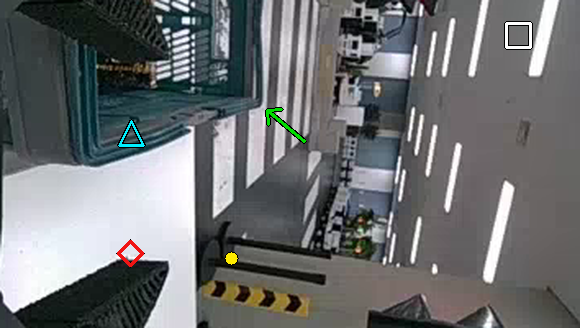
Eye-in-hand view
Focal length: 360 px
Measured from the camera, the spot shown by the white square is 410 cm away.
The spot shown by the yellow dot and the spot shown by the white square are 411 cm apart.
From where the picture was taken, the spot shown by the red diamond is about 50 cm away.
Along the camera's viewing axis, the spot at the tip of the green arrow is 376 cm out.
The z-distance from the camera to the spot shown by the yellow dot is 309 cm.
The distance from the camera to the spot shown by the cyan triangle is 23 cm.
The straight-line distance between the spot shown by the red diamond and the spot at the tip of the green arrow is 333 cm.
